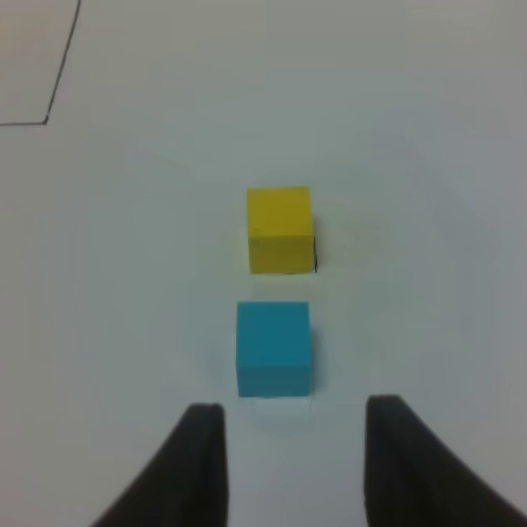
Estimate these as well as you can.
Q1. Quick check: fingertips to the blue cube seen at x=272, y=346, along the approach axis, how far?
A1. Roughly 22.0 centimetres.

